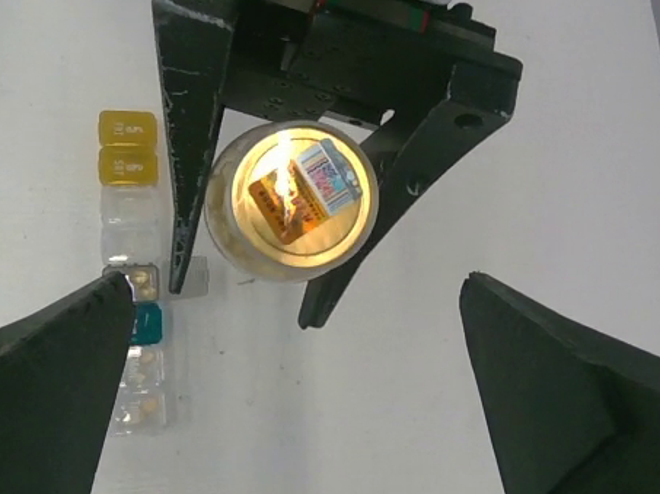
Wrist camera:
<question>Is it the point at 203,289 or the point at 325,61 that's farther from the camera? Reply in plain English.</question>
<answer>Between the point at 203,289 and the point at 325,61, the object deeper in the scene is the point at 203,289.</answer>
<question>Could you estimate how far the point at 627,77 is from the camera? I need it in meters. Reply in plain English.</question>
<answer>The distance between the lens and the point at 627,77 is 0.618 m.</answer>
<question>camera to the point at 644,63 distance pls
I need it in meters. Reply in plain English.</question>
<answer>The point at 644,63 sits 0.631 m from the camera.</answer>
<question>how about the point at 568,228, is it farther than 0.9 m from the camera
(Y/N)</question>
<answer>N</answer>
